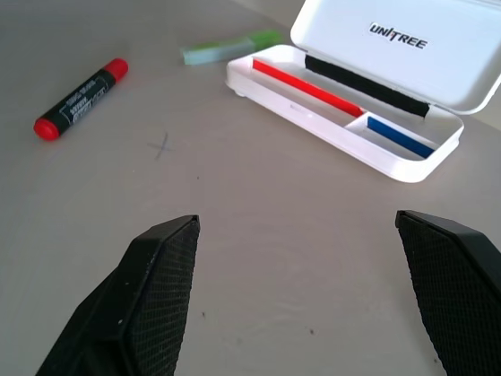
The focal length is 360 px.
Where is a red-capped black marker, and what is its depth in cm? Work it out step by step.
Location: (82, 100)
Edge pixels: (75, 90), (90, 109)
Apparent size = sqrt((90 - 75)^2 + (109 - 90)^2) = 24 px
Actual size: about 1.9 cm
Depth = focal length * actual size / apparent size = 360 * 1.9 / 24 = 28.5 cm
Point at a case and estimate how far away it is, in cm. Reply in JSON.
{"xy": [440, 45], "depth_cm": 28.5}
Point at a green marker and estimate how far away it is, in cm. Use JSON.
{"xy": [211, 52], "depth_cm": 36.9}
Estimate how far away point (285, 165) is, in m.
0.257
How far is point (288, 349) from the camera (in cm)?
16.8
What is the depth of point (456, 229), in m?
0.079
